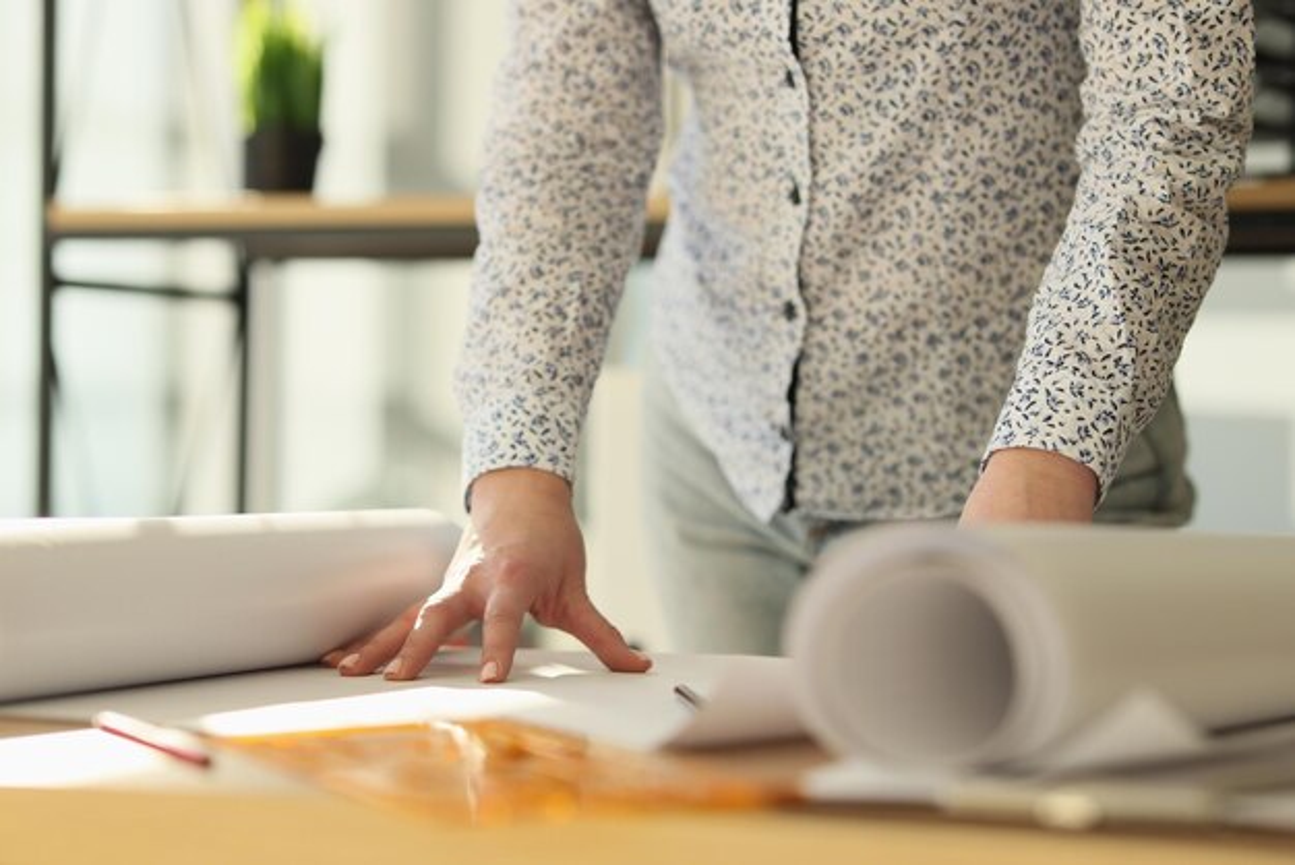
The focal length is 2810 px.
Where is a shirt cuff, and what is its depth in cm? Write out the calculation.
Location: (1066, 425)
Opposite edges: (1002, 412), (1132, 435)
Apparent size = sqrt((1132 - 1002)^2 + (435 - 412)^2) = 132 px
Real size ≈ 8.6 cm
Distance from the camera = focal length * real size / apparent size = 2810 * 8.6 / 132 = 183.1 cm
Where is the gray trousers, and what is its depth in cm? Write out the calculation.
Location: (772, 559)
Opposite edges: (648, 547), (1186, 481)
Apparent size = sqrt((1186 - 648)^2 + (547 - 481)^2) = 542 px
Real size ≈ 46.0 cm
Distance from the camera = focal length * real size / apparent size = 2810 * 46.0 / 542 = 238.5 cm
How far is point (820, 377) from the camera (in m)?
2.271
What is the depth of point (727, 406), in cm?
235.0
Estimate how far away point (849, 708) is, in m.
1.366
